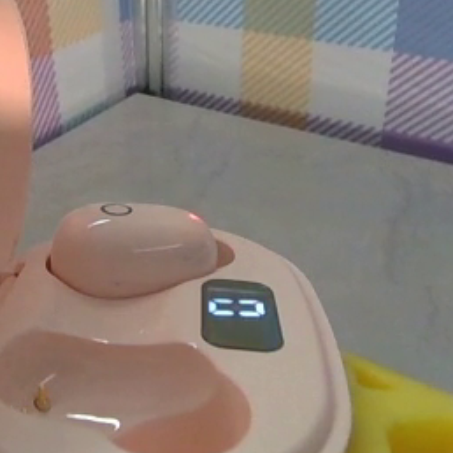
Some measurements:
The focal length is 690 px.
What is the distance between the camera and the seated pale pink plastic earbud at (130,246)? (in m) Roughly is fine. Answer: 0.08
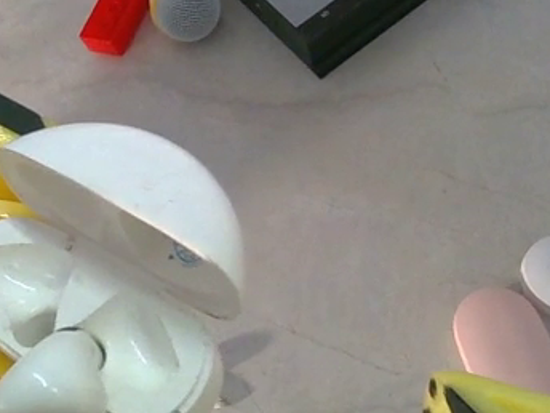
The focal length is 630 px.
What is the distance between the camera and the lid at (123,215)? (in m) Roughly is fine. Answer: 0.09
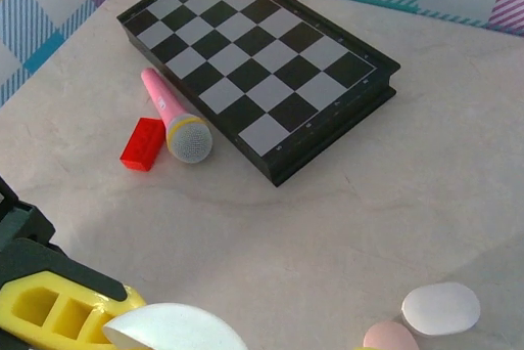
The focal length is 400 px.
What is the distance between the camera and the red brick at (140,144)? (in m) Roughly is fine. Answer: 0.48
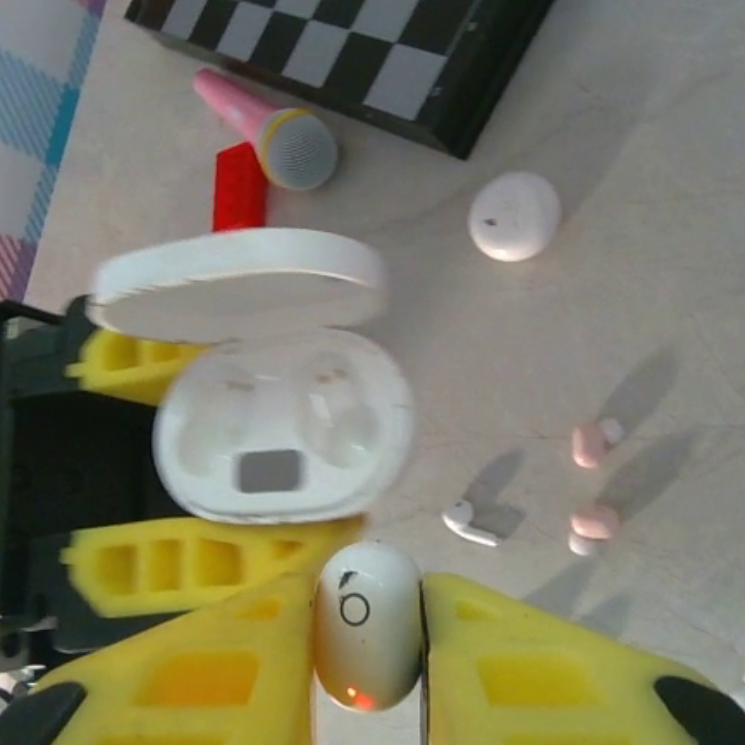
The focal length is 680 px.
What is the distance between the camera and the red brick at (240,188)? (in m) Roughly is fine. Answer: 0.48
